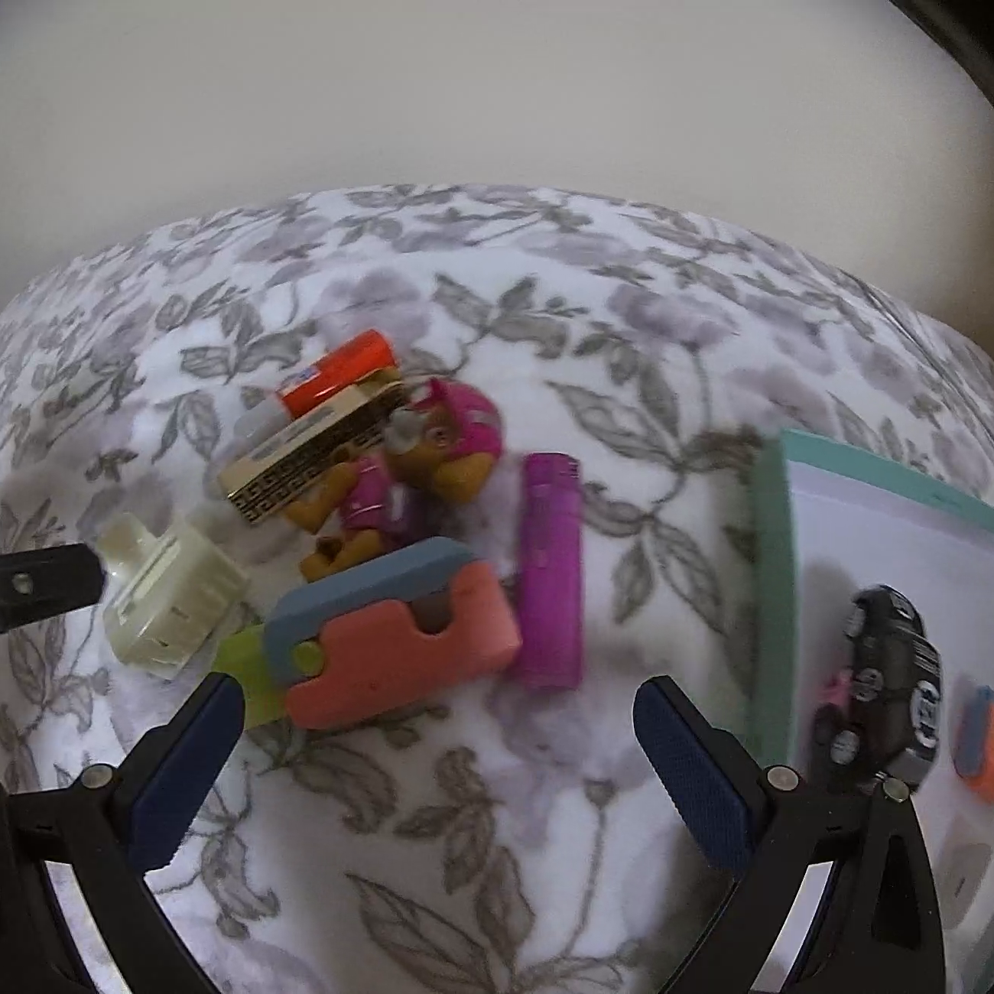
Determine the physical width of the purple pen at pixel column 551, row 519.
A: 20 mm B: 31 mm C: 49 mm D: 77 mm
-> A
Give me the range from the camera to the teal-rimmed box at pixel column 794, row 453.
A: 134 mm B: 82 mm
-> A
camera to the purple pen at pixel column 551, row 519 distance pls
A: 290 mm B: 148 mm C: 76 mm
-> B
